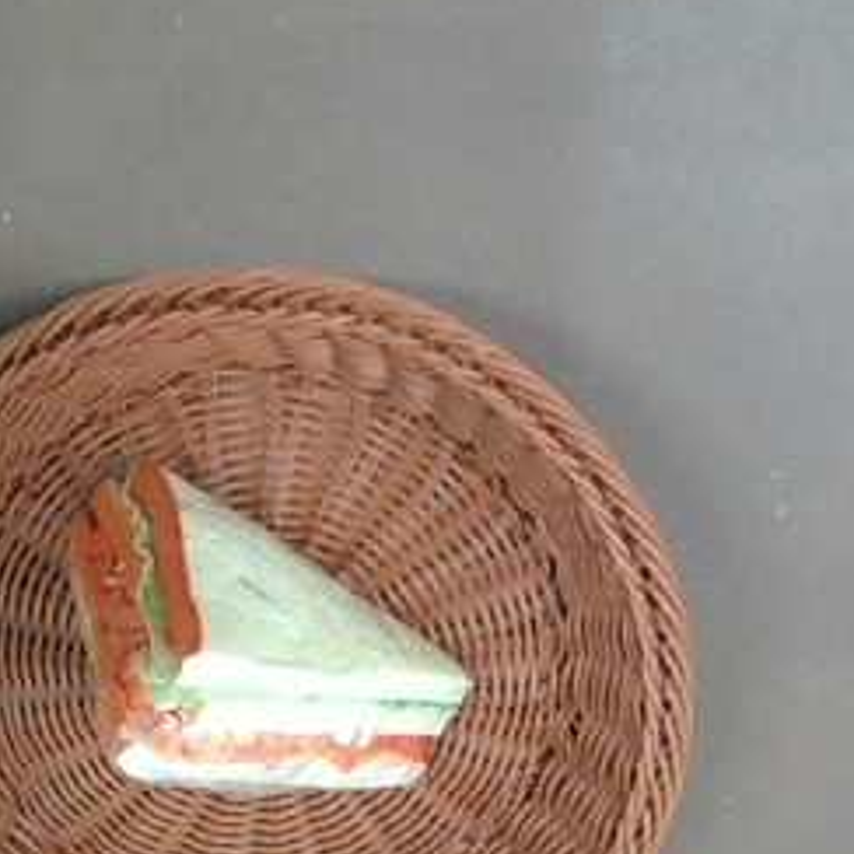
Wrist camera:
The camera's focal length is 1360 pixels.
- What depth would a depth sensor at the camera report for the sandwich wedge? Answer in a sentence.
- Its depth is about 37.6 centimetres.
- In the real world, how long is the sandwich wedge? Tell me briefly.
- Around 13.5 centimetres long.
